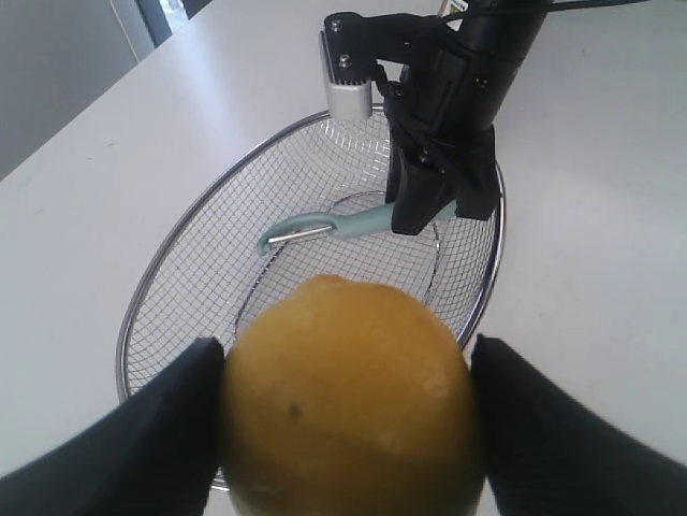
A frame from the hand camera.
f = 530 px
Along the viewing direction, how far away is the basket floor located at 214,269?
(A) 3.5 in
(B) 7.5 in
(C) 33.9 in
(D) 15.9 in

(D) 15.9 in

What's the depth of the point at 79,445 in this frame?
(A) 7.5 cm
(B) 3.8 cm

(A) 7.5 cm

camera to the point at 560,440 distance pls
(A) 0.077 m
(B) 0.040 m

(A) 0.077 m

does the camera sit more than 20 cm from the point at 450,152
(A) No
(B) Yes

(B) Yes

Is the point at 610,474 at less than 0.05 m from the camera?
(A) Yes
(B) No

(B) No

